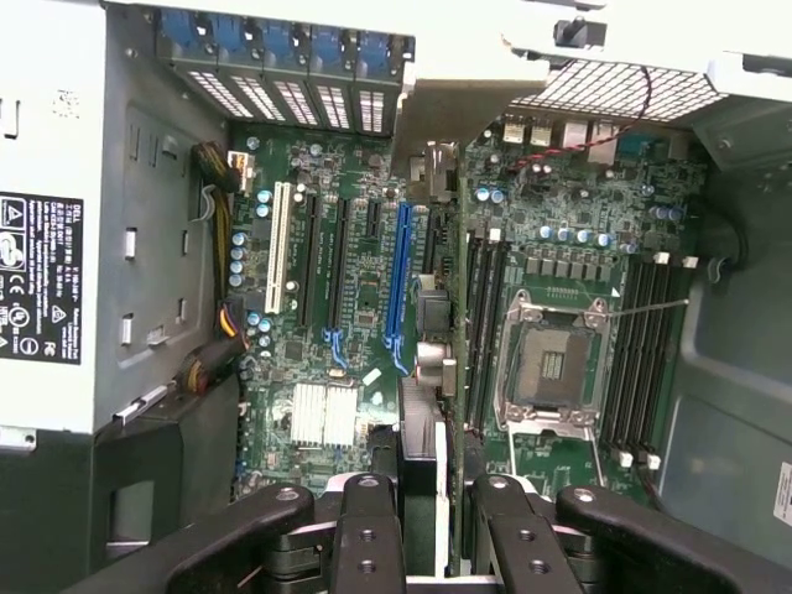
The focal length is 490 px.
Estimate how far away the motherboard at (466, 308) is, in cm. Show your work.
Real span ≈ 30.7 cm
Edge pixels: (244, 306), (680, 310)
Apparent span = sqrt((680 - 244)^2 + (310 - 306)^2) = 436 px
Distance = focal length * real span / apparent span = 490 * 30.7 / 436 = 34.5 cm
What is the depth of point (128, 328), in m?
0.21
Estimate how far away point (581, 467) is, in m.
0.36
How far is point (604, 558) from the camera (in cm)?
9.8
